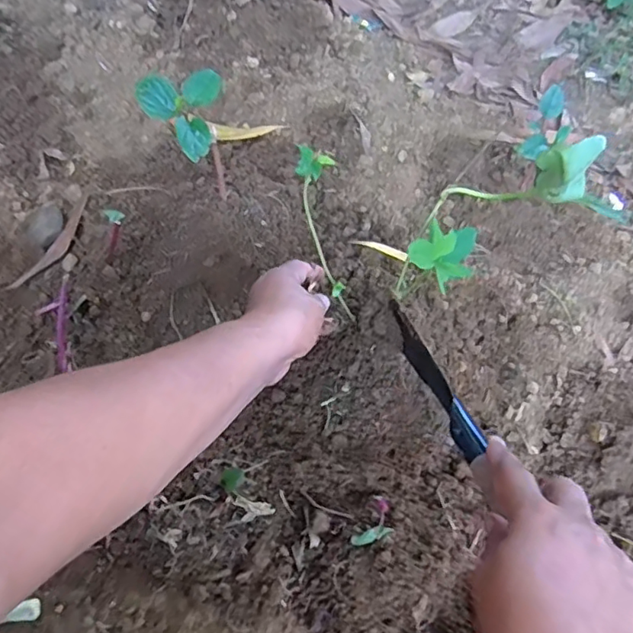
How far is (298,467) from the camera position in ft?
1.681

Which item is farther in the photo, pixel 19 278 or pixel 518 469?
pixel 19 278

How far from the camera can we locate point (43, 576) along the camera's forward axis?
9.68 inches

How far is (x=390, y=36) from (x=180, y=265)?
1.691ft

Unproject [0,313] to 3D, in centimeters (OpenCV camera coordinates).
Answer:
(-33.5, -0.4, 60.3)

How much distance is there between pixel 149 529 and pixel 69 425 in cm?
27.7

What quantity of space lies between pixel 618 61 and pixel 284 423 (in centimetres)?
66.7

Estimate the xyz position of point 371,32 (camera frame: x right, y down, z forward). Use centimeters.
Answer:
(8.0, -41.4, 83.1)

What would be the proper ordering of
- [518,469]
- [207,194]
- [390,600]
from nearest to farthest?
[518,469]
[390,600]
[207,194]

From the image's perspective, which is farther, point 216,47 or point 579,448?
point 216,47

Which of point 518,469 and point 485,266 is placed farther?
point 485,266

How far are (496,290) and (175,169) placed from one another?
389mm

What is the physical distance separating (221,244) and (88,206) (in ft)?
0.629

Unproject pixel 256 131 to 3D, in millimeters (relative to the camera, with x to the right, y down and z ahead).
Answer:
(-73, -226, 696)

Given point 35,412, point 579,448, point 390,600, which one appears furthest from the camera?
point 579,448

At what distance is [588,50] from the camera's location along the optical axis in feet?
2.606

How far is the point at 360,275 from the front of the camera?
565 mm

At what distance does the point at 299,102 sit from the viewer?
0.716 m

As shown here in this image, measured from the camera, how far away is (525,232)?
64.0cm

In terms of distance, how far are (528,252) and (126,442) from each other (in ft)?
1.676

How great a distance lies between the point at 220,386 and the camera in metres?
0.337

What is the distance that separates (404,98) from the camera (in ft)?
2.410

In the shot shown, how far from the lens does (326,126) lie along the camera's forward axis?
2.295ft
